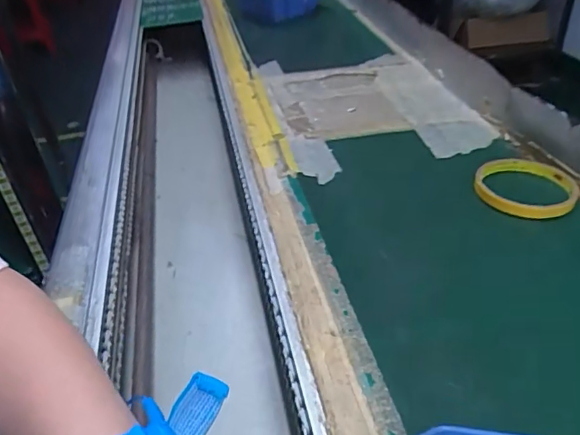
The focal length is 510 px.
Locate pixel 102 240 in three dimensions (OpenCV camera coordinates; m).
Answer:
(-0.166, 0.020, 0.451)

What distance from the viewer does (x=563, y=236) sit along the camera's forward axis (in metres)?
0.42

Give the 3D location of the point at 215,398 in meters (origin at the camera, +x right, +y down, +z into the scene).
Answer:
(-0.034, 0.081, 0.230)

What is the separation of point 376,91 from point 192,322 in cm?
38.6

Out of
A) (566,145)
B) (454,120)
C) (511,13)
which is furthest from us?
(511,13)

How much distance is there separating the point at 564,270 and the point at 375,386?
0.20 meters

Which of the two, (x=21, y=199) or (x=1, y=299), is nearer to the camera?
(x=1, y=299)

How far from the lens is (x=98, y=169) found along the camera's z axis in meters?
0.54

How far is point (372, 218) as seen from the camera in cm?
44.6

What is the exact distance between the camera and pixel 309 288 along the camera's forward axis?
0.37m

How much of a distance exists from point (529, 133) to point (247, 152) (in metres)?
0.29

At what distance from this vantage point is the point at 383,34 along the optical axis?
96.3 cm

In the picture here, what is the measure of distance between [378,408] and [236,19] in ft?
2.98

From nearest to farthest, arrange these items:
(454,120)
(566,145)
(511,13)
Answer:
(566,145)
(454,120)
(511,13)

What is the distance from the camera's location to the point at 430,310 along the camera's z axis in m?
0.43

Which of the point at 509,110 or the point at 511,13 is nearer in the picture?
the point at 509,110

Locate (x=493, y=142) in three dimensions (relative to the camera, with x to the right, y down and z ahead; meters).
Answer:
(0.216, -0.080, 0.545)

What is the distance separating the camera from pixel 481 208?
0.45 metres

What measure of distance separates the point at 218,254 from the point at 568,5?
196.0 centimetres

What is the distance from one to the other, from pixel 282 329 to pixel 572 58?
2.41m

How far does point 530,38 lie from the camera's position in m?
2.33

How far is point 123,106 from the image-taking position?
2.285 ft

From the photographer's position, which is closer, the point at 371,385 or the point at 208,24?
the point at 371,385
